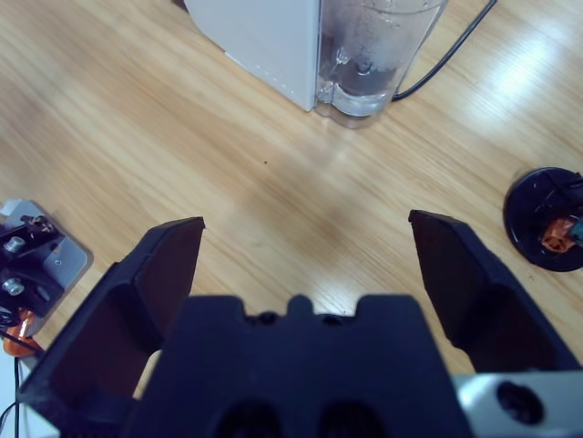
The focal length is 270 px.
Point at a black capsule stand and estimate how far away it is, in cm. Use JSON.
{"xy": [547, 219], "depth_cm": 26.3}
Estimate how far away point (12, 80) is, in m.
0.32
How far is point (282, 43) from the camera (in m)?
0.23
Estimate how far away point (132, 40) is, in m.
0.32
